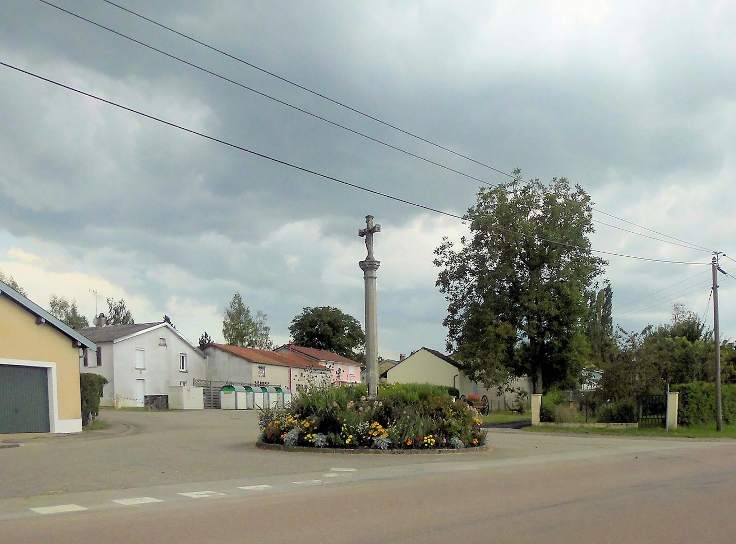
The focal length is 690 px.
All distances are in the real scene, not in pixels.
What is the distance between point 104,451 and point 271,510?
1003 centimetres

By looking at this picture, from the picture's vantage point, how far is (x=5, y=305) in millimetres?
23000

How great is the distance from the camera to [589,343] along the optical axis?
51906 millimetres

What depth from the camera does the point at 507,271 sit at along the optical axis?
45.5 meters

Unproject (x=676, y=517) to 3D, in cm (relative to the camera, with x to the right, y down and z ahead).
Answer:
(396, 314, 878)

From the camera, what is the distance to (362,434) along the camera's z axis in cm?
1719

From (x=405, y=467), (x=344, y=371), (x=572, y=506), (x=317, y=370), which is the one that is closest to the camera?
(x=572, y=506)

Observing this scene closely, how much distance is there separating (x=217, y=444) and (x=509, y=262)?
30775mm

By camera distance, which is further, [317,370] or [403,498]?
[317,370]

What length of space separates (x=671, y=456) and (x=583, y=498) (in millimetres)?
9238

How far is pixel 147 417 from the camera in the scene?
35.5 m

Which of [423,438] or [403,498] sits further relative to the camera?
[423,438]

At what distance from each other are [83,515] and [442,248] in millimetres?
42873

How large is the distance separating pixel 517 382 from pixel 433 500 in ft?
170

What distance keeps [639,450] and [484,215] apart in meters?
29.3

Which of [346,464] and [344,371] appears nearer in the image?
[346,464]

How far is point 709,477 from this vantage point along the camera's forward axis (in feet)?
43.3

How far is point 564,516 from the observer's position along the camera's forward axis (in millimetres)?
8727

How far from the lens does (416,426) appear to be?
17453mm

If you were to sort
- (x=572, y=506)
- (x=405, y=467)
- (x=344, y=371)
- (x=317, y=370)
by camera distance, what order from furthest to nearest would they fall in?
(x=344, y=371) → (x=317, y=370) → (x=405, y=467) → (x=572, y=506)

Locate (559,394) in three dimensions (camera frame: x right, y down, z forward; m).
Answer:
(10.10, 6.49, 36.19)

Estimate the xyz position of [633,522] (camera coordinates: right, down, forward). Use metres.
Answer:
(3.24, 3.06, 8.35)

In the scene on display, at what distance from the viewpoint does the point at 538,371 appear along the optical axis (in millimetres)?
47812
